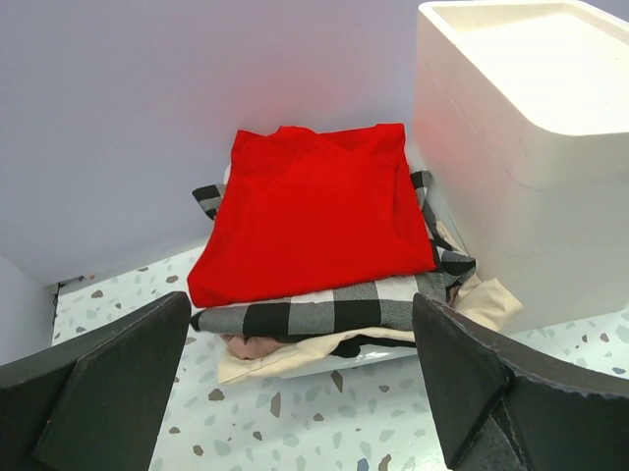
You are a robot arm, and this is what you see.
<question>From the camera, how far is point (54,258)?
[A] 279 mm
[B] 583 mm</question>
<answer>[B] 583 mm</answer>
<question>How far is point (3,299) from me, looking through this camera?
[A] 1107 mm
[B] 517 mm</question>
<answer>[B] 517 mm</answer>
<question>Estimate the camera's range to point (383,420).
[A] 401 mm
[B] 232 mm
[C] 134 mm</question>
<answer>[A] 401 mm</answer>
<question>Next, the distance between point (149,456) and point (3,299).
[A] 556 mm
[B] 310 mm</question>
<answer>[A] 556 mm</answer>
